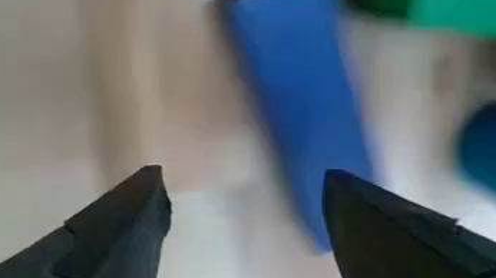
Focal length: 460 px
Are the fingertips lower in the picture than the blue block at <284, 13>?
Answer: Yes
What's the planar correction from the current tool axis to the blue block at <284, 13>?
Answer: Right 0.007 m / up 0.038 m
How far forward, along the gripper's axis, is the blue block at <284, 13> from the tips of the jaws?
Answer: Approx. 0.012 m
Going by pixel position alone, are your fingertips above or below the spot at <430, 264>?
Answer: Above
